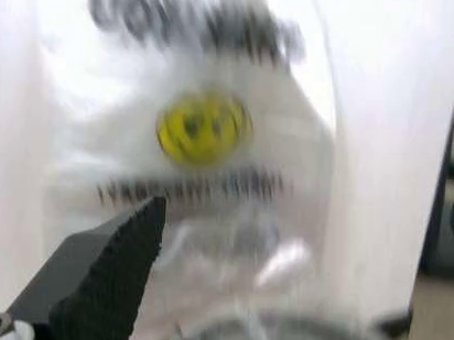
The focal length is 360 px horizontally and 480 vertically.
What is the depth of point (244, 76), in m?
0.436
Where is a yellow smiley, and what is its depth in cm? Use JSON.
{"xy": [205, 125], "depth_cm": 41.7}
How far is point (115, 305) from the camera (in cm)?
9.2
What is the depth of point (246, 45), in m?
0.426
